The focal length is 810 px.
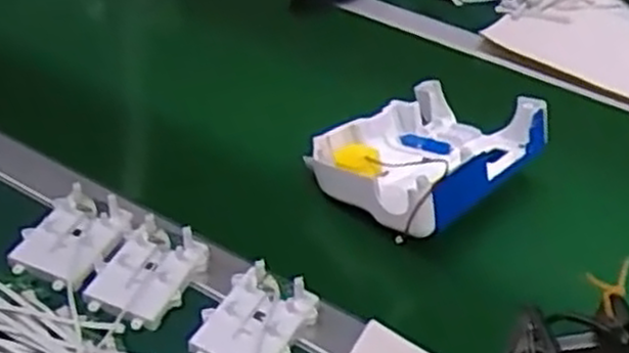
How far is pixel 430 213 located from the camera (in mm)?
614

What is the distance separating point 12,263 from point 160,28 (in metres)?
0.565

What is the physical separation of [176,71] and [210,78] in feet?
0.156

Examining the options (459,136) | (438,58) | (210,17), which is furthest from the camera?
(210,17)

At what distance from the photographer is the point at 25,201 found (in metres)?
0.651

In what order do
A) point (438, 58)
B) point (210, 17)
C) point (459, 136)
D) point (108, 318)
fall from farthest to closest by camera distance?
point (210, 17), point (438, 58), point (459, 136), point (108, 318)

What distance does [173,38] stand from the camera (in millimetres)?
1079

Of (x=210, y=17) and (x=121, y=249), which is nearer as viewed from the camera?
(x=121, y=249)

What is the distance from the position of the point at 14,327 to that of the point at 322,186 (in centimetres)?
26.3

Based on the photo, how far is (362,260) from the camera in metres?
0.692

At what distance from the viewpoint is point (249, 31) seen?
1015mm

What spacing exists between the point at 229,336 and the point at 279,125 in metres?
0.510

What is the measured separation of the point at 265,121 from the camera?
1056mm

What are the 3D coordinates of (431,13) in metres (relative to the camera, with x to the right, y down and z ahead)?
(0.139, -0.194, 0.961)

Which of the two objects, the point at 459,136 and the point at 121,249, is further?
the point at 459,136

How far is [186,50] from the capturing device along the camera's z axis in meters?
1.068

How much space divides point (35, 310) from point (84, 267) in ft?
0.173

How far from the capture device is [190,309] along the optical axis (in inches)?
23.23

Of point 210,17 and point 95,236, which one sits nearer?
point 95,236

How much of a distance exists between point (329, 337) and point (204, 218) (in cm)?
25.6

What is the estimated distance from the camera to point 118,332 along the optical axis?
558 mm

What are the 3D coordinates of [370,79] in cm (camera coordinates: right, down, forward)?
(6.7, -11.5, 95.6)

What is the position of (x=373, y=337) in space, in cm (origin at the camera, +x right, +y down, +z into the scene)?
(4.2, 11.3, 57.4)
